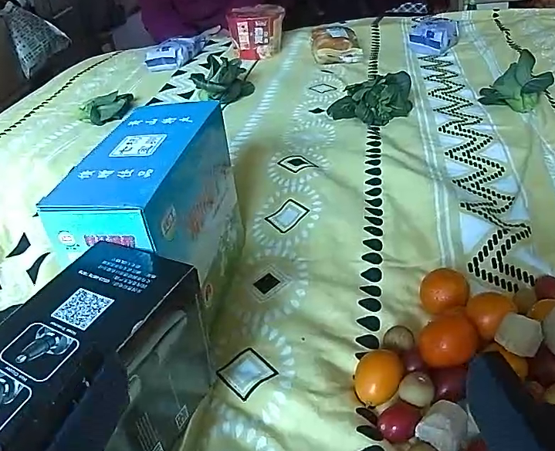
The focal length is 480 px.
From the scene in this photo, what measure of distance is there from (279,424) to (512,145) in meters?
0.459

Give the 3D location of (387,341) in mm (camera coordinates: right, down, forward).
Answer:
(80, 85, 334)

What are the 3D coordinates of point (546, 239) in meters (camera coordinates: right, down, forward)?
(0.257, 0.013, 0.402)

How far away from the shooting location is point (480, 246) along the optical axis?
40.3 centimetres

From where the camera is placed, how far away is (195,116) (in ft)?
1.206

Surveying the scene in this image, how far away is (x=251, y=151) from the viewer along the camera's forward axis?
59.4cm

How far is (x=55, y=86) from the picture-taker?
1042 mm

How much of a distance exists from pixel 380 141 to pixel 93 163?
0.383 meters

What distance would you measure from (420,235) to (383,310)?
10.4 cm

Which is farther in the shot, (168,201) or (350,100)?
(350,100)

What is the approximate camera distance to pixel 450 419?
0.844ft

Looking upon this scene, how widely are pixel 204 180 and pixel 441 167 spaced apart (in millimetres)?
306

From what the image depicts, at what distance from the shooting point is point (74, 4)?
2.311 meters

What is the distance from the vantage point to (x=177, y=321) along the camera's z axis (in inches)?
9.55

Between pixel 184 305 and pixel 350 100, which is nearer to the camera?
pixel 184 305

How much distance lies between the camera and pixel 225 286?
41.0 cm
